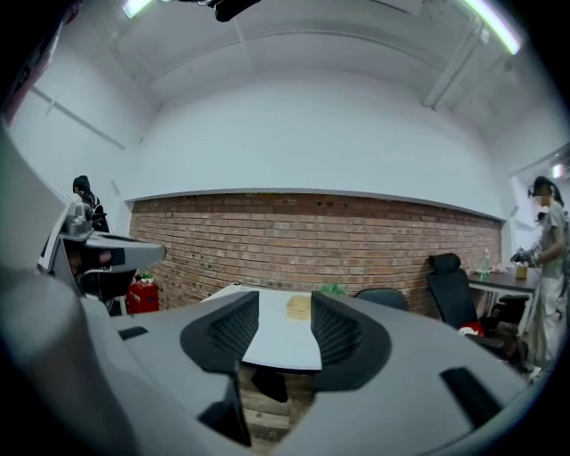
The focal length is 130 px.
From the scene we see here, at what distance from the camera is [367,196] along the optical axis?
0.811m

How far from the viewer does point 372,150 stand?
791 mm

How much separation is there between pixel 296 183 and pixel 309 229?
314mm

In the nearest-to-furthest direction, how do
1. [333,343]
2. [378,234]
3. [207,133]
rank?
[333,343], [378,234], [207,133]

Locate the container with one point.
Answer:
[298, 306]

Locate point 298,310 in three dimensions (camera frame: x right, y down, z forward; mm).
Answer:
(58, 352, 508)

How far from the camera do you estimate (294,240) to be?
903 millimetres

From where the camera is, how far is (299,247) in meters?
0.892

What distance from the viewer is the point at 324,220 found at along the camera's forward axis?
0.899m

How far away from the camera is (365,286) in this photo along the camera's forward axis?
2.619ft

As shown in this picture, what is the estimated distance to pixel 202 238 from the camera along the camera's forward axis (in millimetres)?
988

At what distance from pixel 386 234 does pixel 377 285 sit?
36.7 cm

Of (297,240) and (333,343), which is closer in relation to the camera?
(333,343)

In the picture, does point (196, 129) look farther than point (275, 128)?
Yes

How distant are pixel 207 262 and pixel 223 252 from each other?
0.177 m

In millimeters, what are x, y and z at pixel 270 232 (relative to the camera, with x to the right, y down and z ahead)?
(-102, 46, 930)

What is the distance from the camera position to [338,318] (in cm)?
7.1

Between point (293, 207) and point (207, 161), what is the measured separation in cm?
77.2
